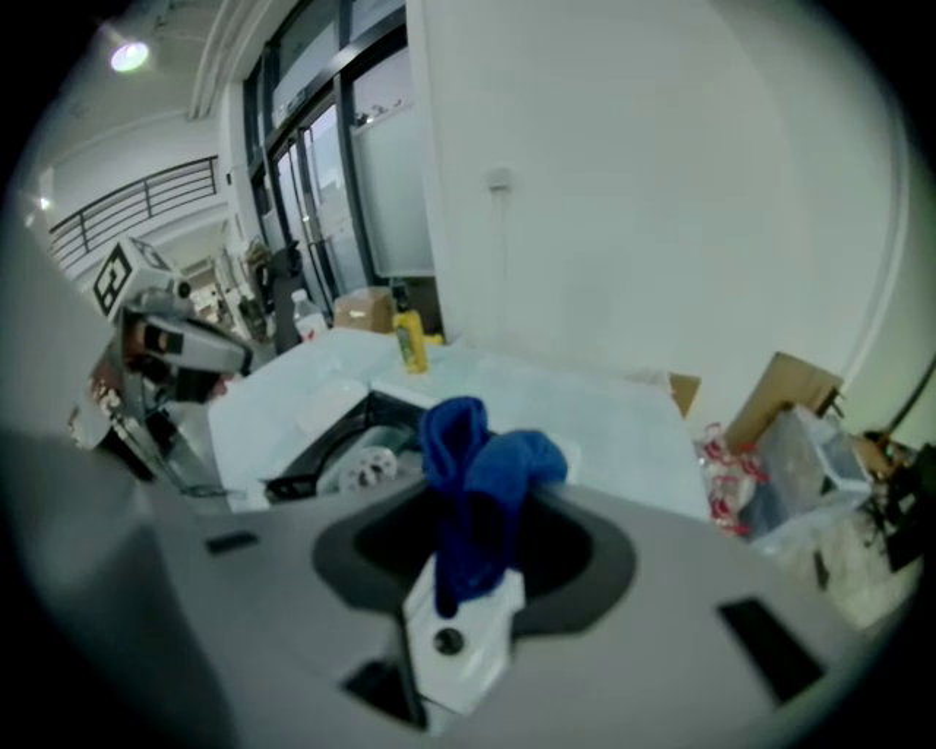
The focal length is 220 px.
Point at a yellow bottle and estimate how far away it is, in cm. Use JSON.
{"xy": [407, 324], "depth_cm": 44.0}
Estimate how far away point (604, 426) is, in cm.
33.0
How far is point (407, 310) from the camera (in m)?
0.435
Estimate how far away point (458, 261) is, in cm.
103.0
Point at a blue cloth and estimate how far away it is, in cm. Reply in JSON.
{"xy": [478, 474], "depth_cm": 8.6}
